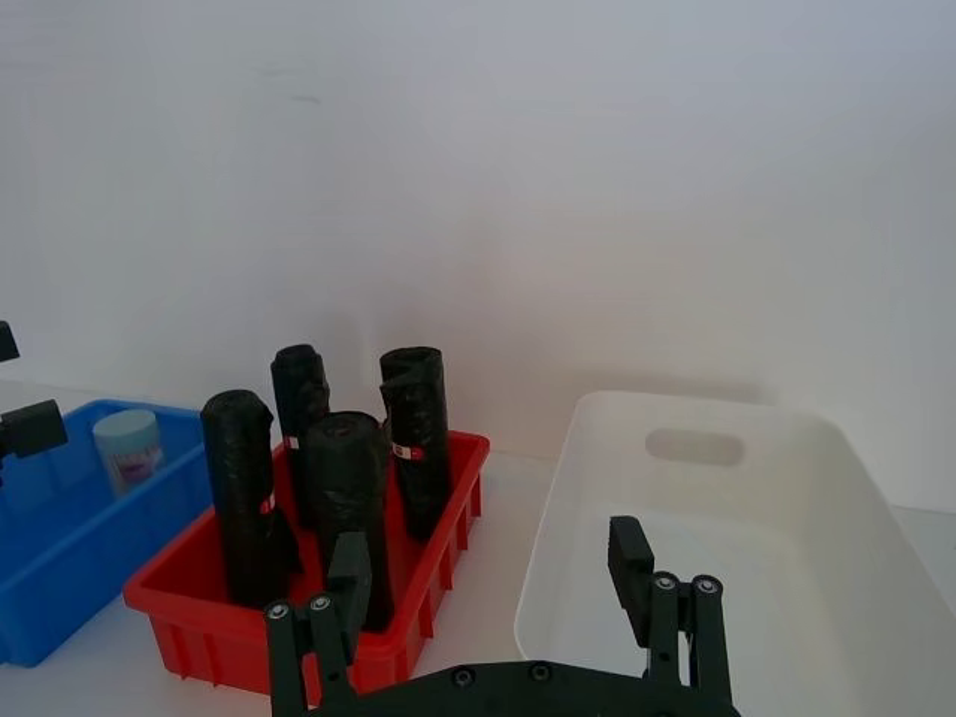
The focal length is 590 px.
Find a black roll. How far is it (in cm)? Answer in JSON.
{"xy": [413, 372], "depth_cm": 42.9}
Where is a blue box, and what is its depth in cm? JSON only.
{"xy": [75, 541], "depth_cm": 39.1}
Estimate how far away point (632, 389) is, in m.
0.564
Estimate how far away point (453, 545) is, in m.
0.441
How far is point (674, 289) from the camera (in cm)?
51.9
